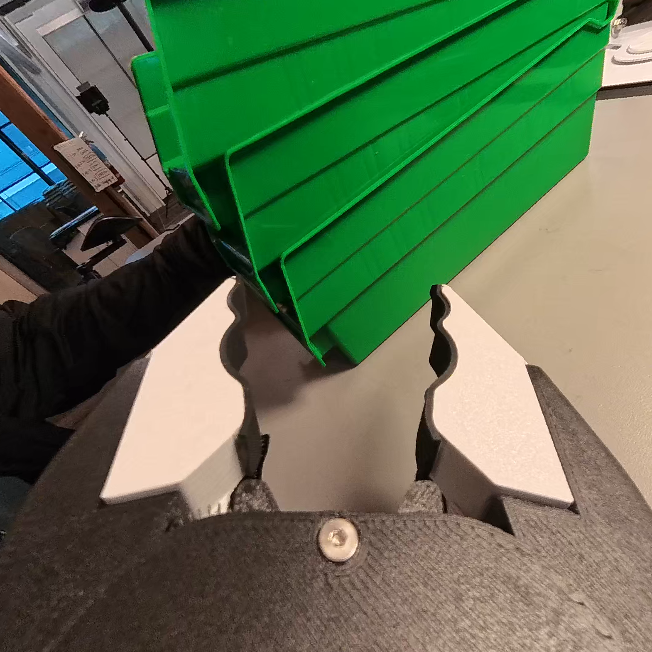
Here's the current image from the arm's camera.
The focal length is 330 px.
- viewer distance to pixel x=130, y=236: 2635 mm.
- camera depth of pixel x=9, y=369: 363 mm.
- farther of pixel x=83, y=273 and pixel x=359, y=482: Pixel x=83, y=273.
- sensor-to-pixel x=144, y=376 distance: 85 mm.
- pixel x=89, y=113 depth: 4440 mm.
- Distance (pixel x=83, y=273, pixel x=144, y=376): 672 mm.
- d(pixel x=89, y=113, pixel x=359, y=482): 6046 mm.
